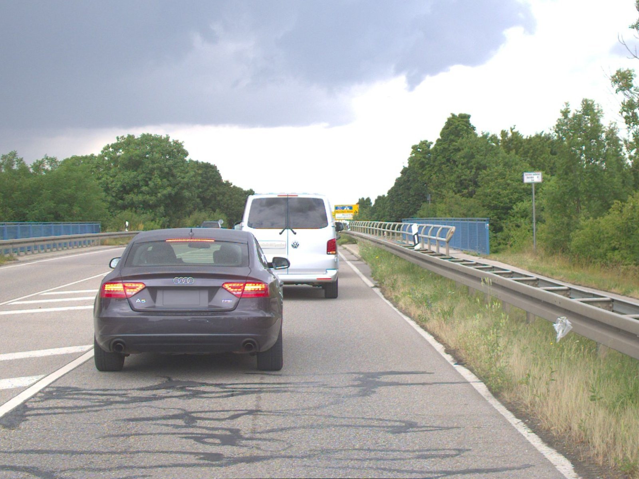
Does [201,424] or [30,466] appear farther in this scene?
[201,424]

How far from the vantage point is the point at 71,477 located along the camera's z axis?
808 centimetres

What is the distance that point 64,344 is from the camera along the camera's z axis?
16.3 metres

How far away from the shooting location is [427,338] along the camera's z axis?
16.8m

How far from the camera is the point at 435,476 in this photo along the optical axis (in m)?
8.13

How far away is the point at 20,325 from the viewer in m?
19.2

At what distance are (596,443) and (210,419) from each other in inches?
122

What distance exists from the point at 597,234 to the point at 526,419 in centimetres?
2582

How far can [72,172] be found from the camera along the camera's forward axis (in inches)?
2877

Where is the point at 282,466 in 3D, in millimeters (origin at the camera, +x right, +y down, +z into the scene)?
(-233, 1400, 8511)

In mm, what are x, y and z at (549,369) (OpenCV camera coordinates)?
(1967, 1105, 11680)

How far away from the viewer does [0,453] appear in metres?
8.87

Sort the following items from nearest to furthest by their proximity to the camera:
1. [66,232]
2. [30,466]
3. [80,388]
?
1. [30,466]
2. [80,388]
3. [66,232]

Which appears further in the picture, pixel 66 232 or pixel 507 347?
pixel 66 232

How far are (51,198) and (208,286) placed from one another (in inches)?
2441

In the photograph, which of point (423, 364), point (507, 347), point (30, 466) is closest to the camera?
point (30, 466)

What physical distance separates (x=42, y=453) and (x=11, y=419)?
1.50m

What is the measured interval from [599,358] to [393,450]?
3881mm

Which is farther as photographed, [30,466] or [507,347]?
[507,347]

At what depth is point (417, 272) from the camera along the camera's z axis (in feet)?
96.6

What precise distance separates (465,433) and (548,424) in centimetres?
63

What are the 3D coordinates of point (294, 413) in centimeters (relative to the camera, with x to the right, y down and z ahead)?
(-19, 134, 1062)

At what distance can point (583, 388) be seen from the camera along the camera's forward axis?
10.4 meters
